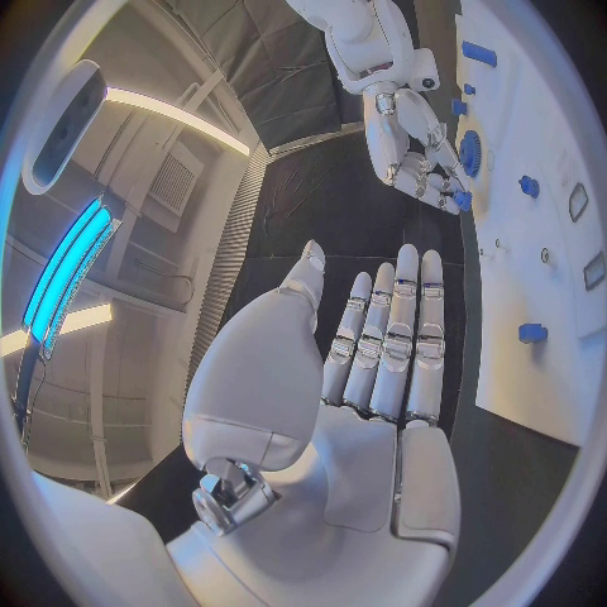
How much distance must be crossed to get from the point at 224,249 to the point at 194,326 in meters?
0.670

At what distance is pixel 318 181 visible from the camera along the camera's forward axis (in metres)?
1.006

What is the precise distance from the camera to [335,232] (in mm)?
841

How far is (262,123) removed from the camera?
1031 millimetres

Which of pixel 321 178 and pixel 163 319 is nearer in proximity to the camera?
pixel 321 178

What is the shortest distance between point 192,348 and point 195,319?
0.750 feet

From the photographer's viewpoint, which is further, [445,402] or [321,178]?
[321,178]

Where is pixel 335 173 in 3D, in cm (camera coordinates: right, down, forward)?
(17.5, -63.5, 93.7)

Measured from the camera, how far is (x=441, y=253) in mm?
535

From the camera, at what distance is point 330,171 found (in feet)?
3.163

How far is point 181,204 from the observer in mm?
1796

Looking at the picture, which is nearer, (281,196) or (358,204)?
(358,204)

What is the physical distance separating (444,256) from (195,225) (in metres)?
2.407

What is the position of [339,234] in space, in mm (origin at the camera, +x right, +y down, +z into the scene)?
(161, -276, 825)

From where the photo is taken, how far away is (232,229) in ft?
5.005

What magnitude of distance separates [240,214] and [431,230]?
60.67 inches

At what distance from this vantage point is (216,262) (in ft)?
5.042
